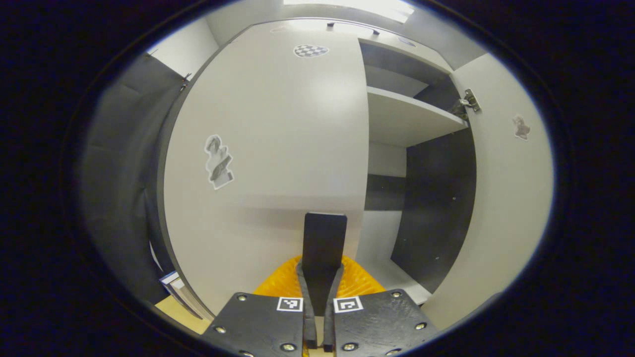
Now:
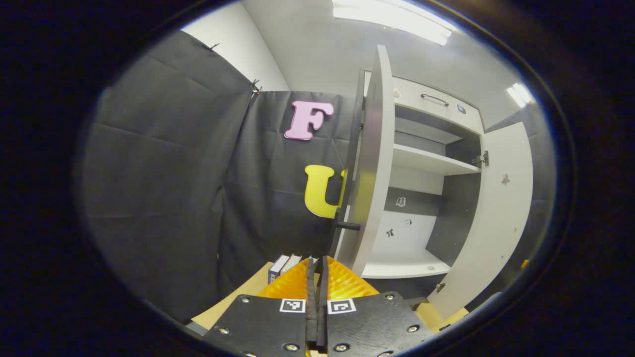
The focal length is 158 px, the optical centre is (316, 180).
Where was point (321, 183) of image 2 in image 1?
hidden
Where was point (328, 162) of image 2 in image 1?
hidden
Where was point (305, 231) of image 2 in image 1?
hidden
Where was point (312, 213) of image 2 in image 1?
hidden
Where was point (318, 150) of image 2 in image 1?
hidden
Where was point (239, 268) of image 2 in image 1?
hidden
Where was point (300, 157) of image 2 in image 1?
hidden
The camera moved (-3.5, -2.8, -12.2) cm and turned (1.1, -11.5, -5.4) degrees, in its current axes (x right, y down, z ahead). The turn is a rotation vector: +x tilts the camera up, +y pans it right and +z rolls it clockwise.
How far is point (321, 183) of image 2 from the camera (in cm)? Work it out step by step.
Same point in image 1: hidden, so can't triangulate
Estimated depth ≈ 84.9 cm
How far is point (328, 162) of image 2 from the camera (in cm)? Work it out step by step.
Same point in image 1: hidden, so can't triangulate
Estimated depth ≈ 85.9 cm
